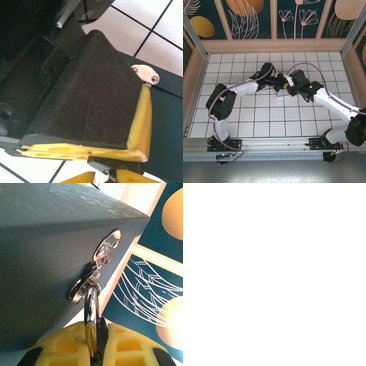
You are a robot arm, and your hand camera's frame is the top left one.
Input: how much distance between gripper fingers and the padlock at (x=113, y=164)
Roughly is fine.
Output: The gap is 1 centimeter.
